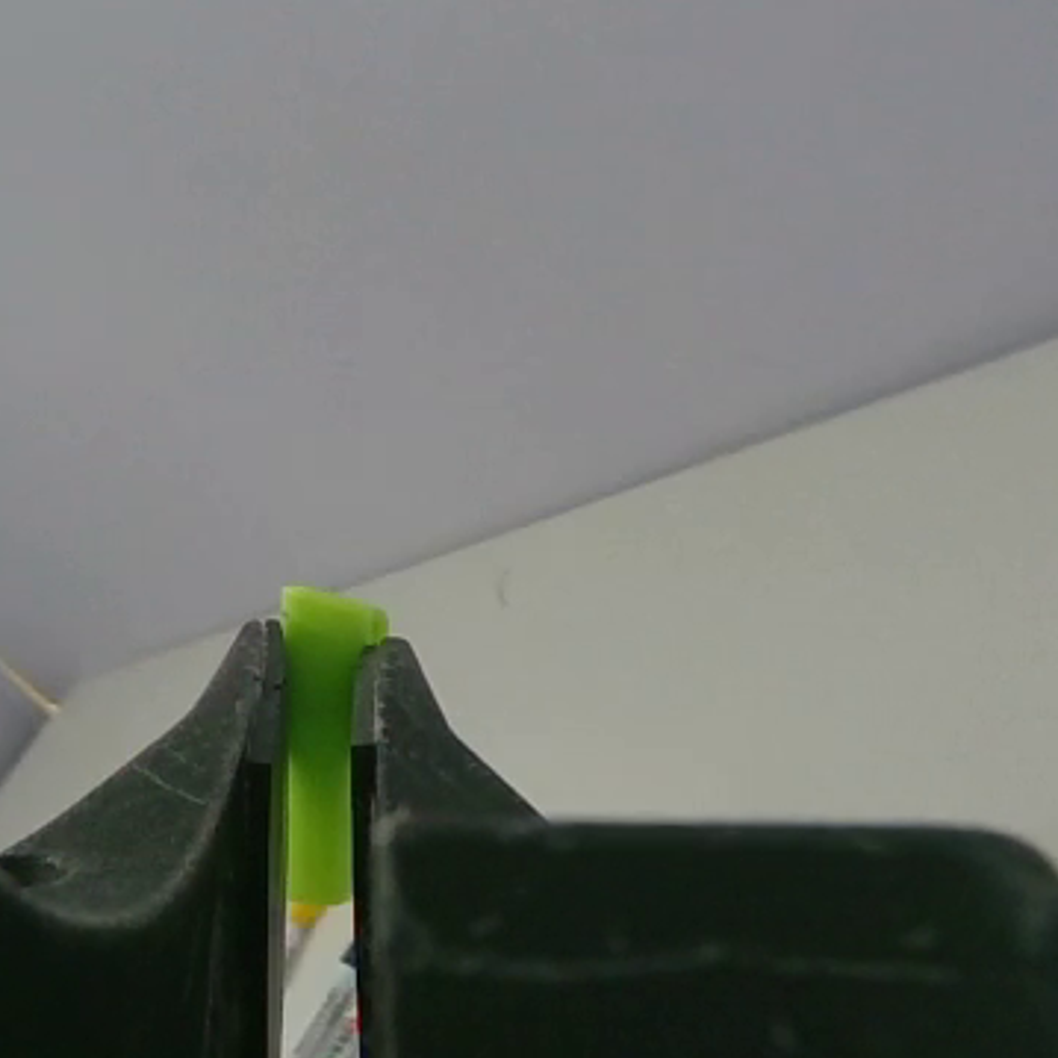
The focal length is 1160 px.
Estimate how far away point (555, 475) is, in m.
0.68
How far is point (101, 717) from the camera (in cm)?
89.2
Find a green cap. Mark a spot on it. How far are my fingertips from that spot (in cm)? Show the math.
Where the fingertips would meet: at (360, 650), depth ≈ 14.9 cm
Green cap: at (334, 629), depth ≈ 14.6 cm
Forward = object depth - fingertip depth = 14.6 - 14.9 = -0.3 cm
Right of the fingertips ≈ -0.3 cm
Down from the fingertips ≈ -0.3 cm
Total distance = √(forward² + right² + down²) = √((-0.3)² + (-0.3)² + (-0.3)²) = 0.5 cm
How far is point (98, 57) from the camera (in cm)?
59.6
